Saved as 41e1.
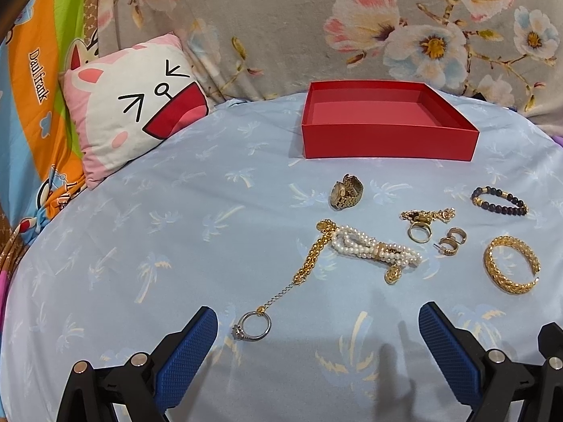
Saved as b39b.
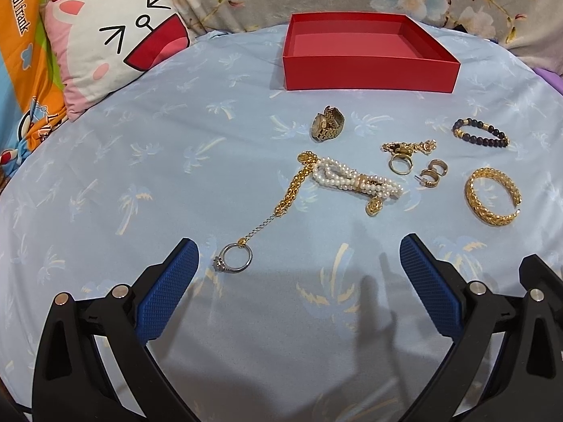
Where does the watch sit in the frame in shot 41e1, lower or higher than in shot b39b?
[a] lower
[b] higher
[a] lower

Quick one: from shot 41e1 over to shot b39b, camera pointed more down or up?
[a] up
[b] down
[b] down

